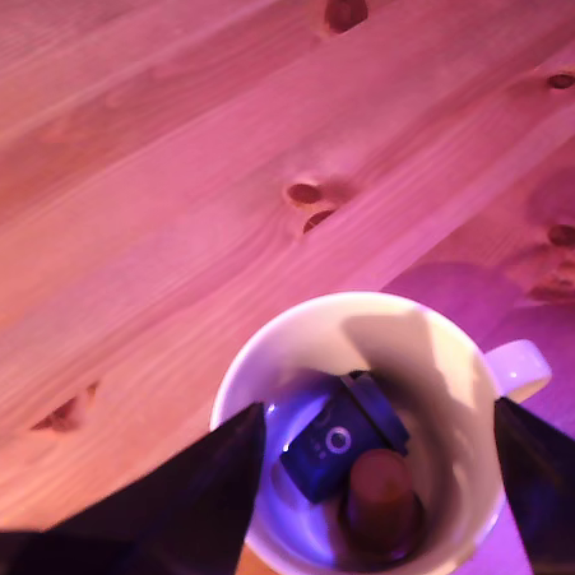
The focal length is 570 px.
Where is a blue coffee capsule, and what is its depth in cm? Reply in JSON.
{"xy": [357, 422], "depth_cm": 20.1}
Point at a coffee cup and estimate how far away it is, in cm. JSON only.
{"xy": [443, 386], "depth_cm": 18.4}
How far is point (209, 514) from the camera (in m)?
0.095
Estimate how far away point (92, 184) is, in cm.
28.5
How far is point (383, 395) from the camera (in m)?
0.206
